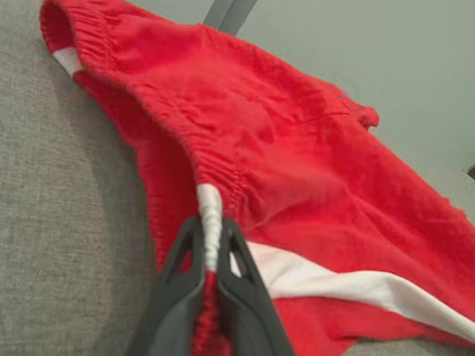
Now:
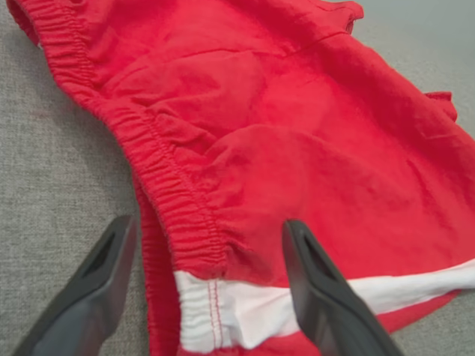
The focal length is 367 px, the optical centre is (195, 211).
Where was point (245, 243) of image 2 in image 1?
moved
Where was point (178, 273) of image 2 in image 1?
moved
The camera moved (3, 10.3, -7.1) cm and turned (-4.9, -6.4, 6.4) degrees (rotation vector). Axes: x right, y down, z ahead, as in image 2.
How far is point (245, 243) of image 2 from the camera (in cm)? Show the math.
Same point in image 1: it moved, so can't triangulate
Estimated depth ≈ 13.5 cm
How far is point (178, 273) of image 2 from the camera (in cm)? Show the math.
Same point in image 1: it moved, so can't triangulate
Estimated depth ≈ 12.3 cm
